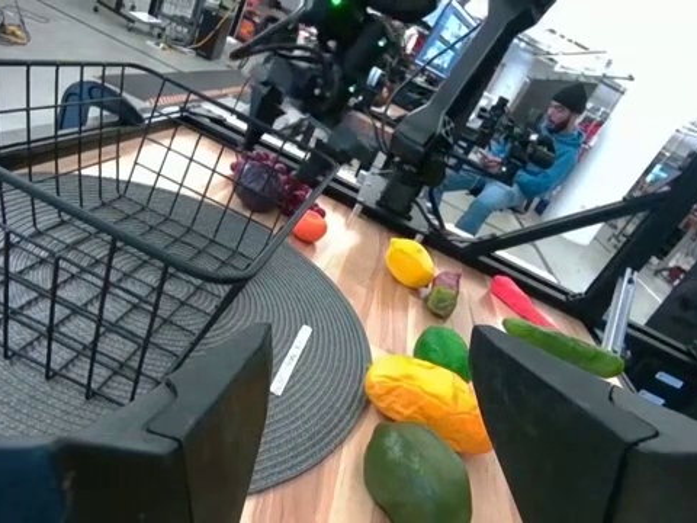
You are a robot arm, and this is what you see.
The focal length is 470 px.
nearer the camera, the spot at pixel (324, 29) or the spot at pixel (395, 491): The spot at pixel (395, 491).
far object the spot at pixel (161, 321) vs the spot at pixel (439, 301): The spot at pixel (439, 301).
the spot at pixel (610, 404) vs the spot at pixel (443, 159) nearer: The spot at pixel (610, 404).
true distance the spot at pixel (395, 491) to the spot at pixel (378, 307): 25.1 cm.
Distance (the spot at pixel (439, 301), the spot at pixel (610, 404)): 47.8 cm.
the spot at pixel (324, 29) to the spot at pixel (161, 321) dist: 34.3 cm.
